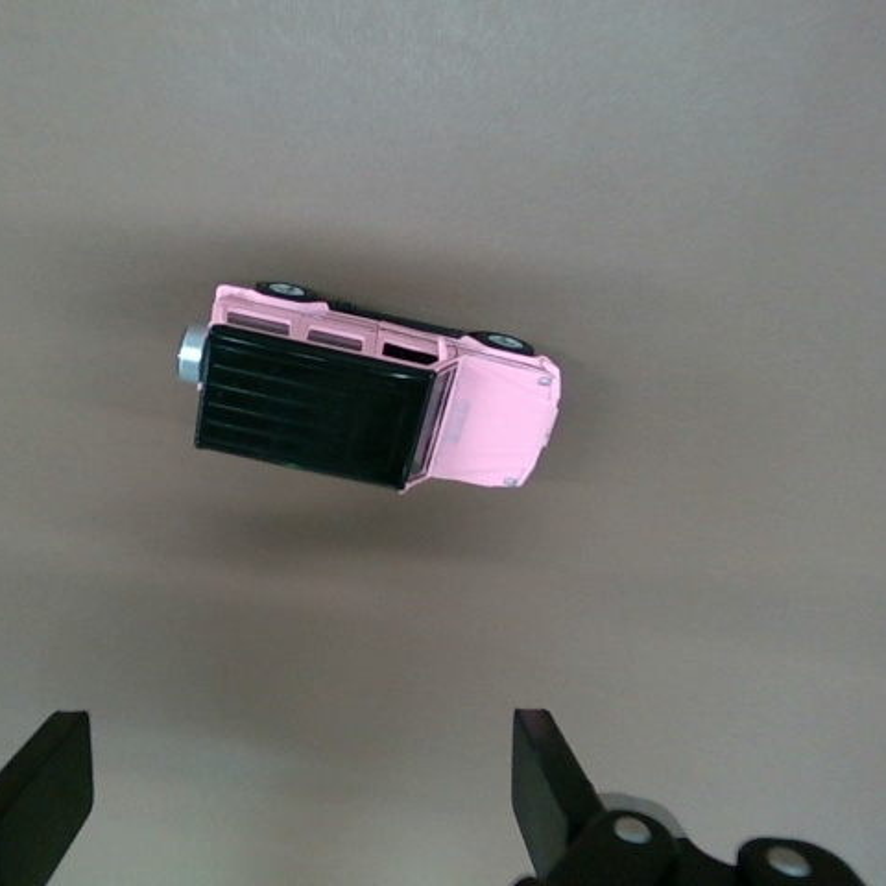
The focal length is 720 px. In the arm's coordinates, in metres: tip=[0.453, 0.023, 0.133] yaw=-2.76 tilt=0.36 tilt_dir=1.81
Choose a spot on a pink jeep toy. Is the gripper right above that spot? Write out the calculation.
Pink jeep toy: at (336, 388)
Going straight down, the gripper lands at: (339, 464)
Gap right in the image ≈ 0.003 m
Gap up in the image ≈ 0.047 m
Image right, in the arm's axes = (cos(yaw), sin(yaw)) = (cos(-2.76), sin(-2.76)) = (-0.928, -0.372)
Image up, in the arm's axes = (-sin(yaw), cos(yaw)) = (0.372, -0.928)
Move = gap right · image right + gap up · image up = 0.003 · (-0.928, -0.372) + 0.047 · (0.372, -0.928) = (0.015, -0.045) m
New position = tip + move = (0.453, 0.023) + (0.015, -0.045) = (0.468, -0.022) m
Distance to move = √(0.015² + (-0.045)²) = 0.047 m
Lined up (within 0.02 m)? 0.047 ≥ 0.02, so no
